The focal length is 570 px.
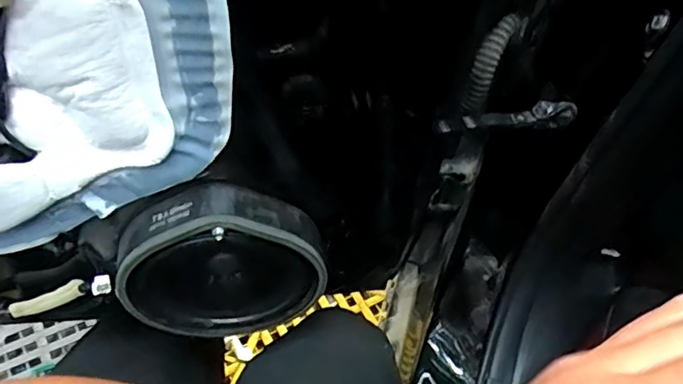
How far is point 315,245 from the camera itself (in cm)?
47.2

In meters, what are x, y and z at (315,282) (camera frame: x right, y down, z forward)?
(-0.022, 0.077, 0.482)

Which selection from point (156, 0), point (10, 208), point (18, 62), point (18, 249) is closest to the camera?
point (156, 0)

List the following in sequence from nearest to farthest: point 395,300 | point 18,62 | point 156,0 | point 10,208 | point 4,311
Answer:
point 156,0 → point 18,62 → point 10,208 → point 4,311 → point 395,300

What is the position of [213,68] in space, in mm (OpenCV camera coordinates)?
(-75, -73, 333)

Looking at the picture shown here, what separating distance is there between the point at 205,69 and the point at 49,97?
0.105 metres

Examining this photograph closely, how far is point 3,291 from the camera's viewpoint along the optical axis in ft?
1.808

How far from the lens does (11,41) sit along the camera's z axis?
0.314 metres

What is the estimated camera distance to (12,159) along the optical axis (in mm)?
397

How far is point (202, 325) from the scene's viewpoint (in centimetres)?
51.0

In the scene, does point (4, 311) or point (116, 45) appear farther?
point (4, 311)

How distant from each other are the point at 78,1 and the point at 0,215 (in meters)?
0.207

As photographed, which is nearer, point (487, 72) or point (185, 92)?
point (185, 92)

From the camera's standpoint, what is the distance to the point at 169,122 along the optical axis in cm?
35.8

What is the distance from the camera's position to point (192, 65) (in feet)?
1.095

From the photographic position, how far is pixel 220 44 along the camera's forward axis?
32.1 centimetres

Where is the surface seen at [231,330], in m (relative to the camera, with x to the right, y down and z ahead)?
(-0.100, 0.127, 0.520)

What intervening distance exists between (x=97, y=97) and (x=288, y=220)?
159mm

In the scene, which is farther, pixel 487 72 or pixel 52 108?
pixel 487 72

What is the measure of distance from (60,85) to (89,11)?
7.1cm

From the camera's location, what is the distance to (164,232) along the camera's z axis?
1.343ft

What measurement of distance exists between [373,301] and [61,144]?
0.732m

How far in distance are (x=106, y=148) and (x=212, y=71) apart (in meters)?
0.101
